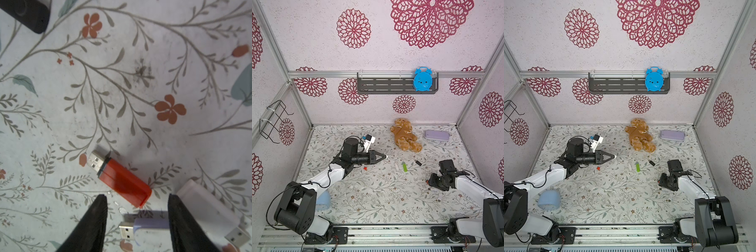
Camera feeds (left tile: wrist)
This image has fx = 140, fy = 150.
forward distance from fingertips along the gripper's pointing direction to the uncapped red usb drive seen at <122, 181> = 12 mm
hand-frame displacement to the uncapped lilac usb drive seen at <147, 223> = right: 7 mm, down: 22 mm, forward: 1 mm
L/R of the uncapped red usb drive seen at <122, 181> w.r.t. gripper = left
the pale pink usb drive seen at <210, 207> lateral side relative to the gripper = right
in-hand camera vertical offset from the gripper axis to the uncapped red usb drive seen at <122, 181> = up: 6 mm
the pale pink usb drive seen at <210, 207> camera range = 90 mm
